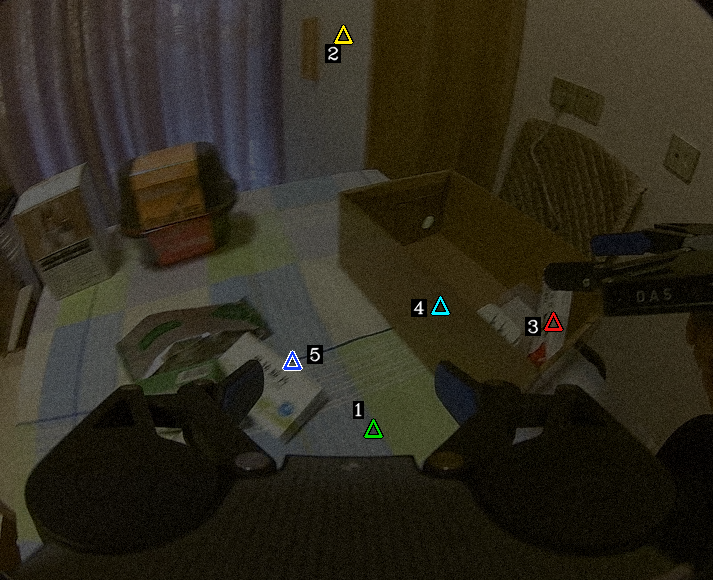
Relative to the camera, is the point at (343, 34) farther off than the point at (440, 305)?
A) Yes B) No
A)
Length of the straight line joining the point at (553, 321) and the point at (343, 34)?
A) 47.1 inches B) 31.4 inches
B)
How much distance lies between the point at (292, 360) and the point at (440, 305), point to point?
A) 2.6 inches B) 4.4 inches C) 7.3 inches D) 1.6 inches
C)
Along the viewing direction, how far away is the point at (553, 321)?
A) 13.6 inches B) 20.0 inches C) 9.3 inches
A)
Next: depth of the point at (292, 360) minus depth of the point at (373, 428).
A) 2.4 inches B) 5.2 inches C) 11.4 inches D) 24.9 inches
A)
